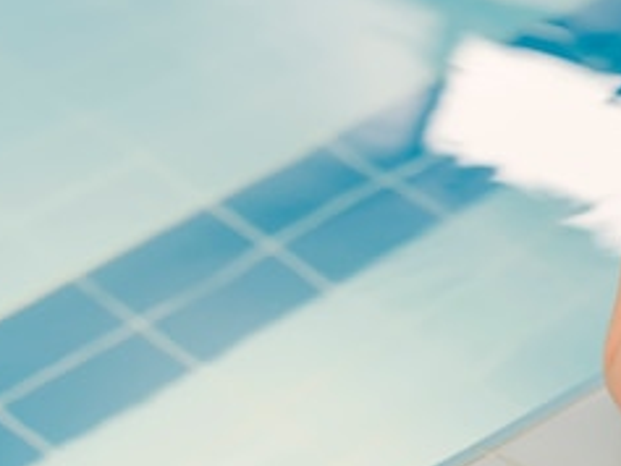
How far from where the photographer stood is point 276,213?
435cm

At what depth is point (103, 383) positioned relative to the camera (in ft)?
12.8

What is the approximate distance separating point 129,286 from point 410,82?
3.35 feet

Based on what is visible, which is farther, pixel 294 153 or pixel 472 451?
pixel 294 153

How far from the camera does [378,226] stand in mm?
4313

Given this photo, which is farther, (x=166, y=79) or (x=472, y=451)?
(x=166, y=79)

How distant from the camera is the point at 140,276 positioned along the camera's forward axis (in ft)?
13.7

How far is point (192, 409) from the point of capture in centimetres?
385

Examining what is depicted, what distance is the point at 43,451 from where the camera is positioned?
3750 millimetres

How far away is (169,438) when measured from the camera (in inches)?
149

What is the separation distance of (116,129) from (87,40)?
1.34 feet

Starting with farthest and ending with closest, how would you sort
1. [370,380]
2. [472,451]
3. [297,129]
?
[297,129] > [370,380] > [472,451]

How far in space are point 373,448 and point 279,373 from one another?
10.7 inches

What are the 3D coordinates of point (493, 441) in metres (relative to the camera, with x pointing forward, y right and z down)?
(3.17, 0.28, 0.32)

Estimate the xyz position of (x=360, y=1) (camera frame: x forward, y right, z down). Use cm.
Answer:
(521, 12, -57)

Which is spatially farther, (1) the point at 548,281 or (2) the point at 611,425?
(1) the point at 548,281

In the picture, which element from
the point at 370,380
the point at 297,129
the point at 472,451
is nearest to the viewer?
the point at 472,451

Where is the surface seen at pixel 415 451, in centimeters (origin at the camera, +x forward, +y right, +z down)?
(377, 19, 39)

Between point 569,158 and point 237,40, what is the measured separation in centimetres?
92

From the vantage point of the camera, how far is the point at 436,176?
4.50m

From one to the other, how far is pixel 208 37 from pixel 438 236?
1.02m

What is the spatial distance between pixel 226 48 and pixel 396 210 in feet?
2.76

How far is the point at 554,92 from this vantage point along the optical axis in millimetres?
4830
